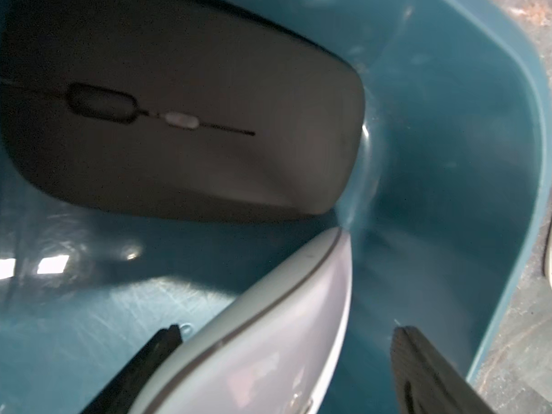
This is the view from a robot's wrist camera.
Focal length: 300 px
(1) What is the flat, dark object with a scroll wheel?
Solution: A computer mouse.
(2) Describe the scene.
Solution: A close-up view looks down into a blue plastic container with rounded corners. Inside are a dark, flat computer mouse and a pale, glossy object with a curved seam along its side. Dark gripper fingers show at the bottom edge, and a grey speckled surface is visible outside the container.
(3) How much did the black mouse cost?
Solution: Can't tell from the photo.
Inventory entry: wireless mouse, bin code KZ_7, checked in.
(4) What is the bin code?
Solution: The bin code is KZ_7.
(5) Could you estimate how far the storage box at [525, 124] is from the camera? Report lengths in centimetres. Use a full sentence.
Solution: In camera coordinates, the storage box at [525, 124] has a depth of 8.0cm.
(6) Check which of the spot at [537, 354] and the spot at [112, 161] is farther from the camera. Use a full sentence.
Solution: Of the spot at [537, 354] and the spot at [112, 161], the one sitting further away is the spot at [537, 354].
